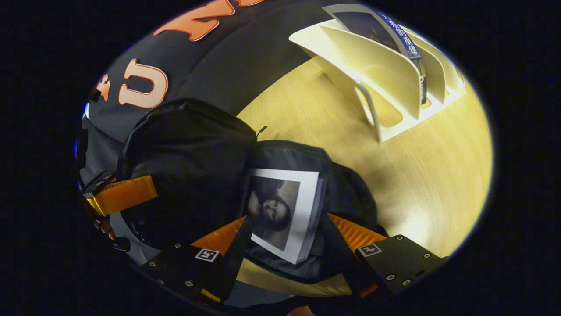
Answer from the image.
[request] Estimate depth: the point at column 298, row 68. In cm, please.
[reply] 44.1 centimeters
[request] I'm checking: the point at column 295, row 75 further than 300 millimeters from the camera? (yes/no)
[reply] Yes
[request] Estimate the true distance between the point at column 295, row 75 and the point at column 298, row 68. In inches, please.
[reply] 2.4 inches
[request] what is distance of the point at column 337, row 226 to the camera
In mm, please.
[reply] 109 millimeters
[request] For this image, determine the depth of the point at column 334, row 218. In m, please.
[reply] 0.126 meters
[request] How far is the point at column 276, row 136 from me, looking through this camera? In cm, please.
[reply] 38.0 centimeters
